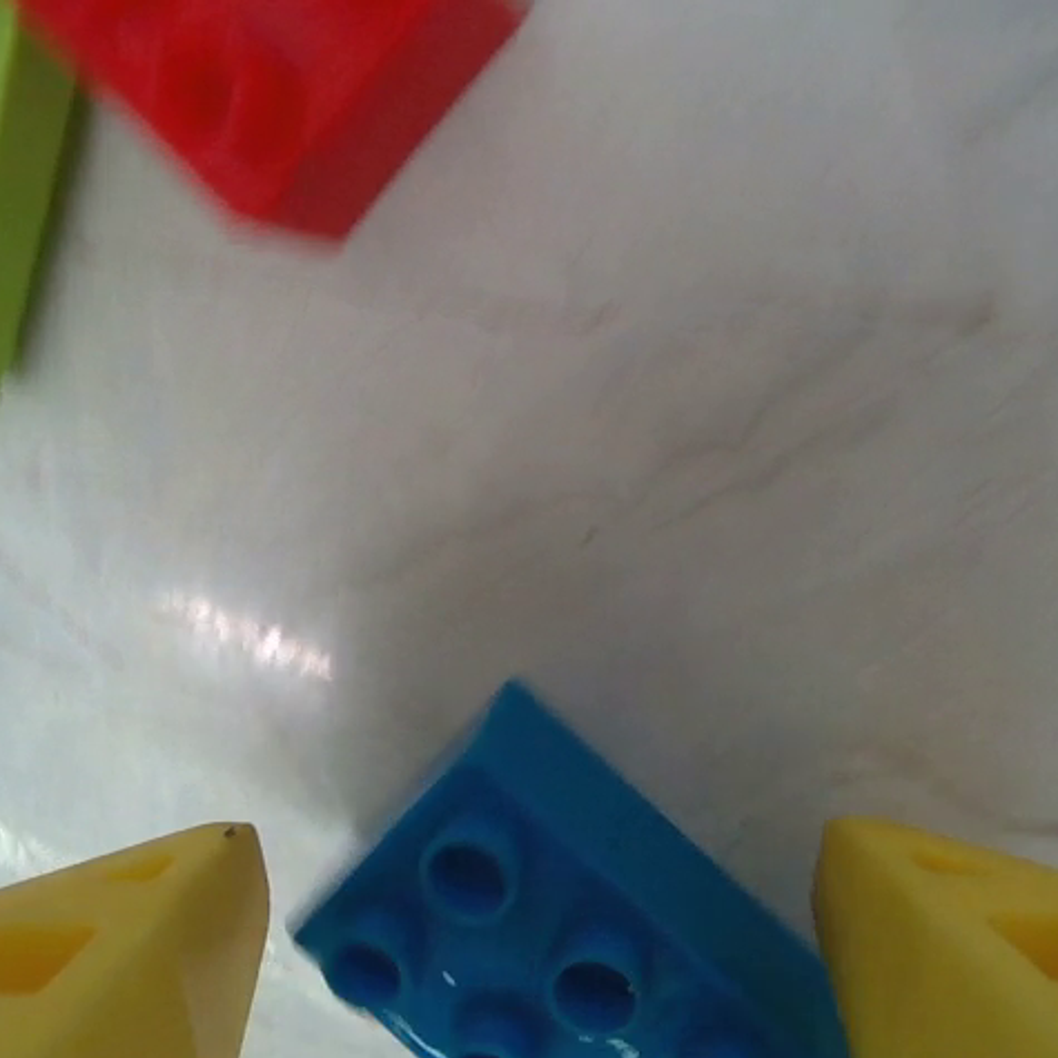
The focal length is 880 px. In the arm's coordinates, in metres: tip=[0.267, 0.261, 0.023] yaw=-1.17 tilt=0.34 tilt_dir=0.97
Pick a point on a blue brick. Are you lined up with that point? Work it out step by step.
Blue brick: pixel (569, 903)
Spot straight below the gripper: (538, 867)
Error right in the picture ≈ 0.004 m
Error up in the picture ≈ 0.000 m
Picture right, in the arm's axes = (cos(yaw), sin(yaw)) = (cos(-1.17), sin(-1.17)) = (0.390, -0.921)
Picture up, in the arm's axes = (-sin(yaw), cos(yaw)) = (0.921, 0.390)
Move = error right * picture right + error up * picture up = 0.004 * (0.390, -0.921) + 0.000 * (0.921, 0.390) = (0.002, -0.004) m
Target = tip + move = (0.267, 0.261) + (0.002, -0.004) = (0.269, 0.257) m
Length of the move = sqrt(0.002^2 + (-0.004)^2) = 0.004 m
Lined up (within 0.02 m)? 0.004 < 0.02, so yes
